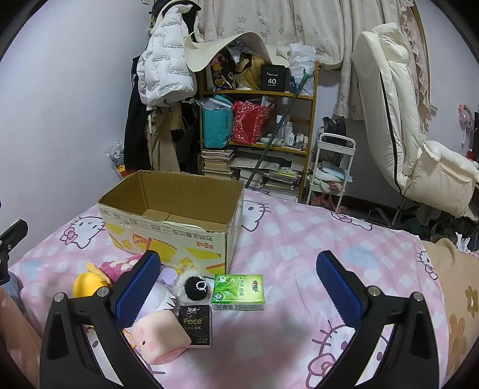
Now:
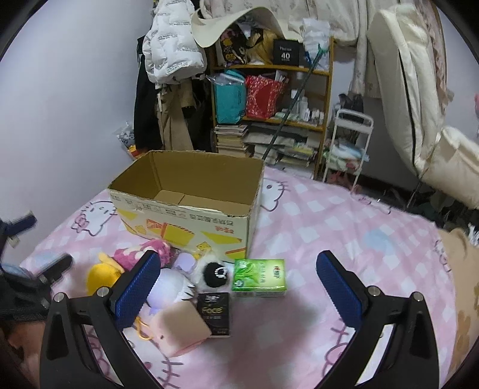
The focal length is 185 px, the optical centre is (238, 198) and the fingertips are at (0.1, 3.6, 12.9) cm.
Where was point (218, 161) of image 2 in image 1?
[202, 182]
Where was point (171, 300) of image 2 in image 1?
[154, 309]
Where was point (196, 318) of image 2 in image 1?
[179, 327]
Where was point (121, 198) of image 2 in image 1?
[110, 213]
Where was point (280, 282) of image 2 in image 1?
[259, 295]
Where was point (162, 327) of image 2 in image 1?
[145, 334]
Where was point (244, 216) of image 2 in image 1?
[222, 231]
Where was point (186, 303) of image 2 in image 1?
[168, 312]
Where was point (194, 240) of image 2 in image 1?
[177, 255]
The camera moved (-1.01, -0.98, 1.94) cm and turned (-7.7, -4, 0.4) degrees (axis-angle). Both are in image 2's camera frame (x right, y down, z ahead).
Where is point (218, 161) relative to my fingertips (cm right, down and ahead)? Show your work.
Same point in image 1: (202, 182)
Lens distortion: small
With the camera's turn undone = (202, 182) rotated by (7.7, 4, -0.4) degrees = (214, 157)
Disparity in x = 214 - 218 = -4 px, too small to triangulate
Estimated depth ≈ 33.6 cm
Right of the camera ≈ -3.7 cm
Down from the camera ≈ -7.0 cm
From the fingertips = (right, down, depth) - fingertips = (-3.7, -7.0, 33.6) - (0.1, 3.6, 12.9) = (-3.8, -10.6, 20.7) cm
Between the fingers? no
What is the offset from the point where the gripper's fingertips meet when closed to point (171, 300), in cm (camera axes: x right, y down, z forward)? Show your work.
Same point in image 1: (154, 309)
Lens distortion: too large to triangulate
Estimated depth ≈ 19.4 cm
Right of the camera ≈ -8.4 cm
Down from the camera ≈ 12.6 cm
From the fingertips = (right, down, depth) - fingertips = (-8.4, 12.6, 19.4) - (0.1, 3.6, 12.9) = (-8.5, 9.0, 6.5) cm
Between the fingers? no
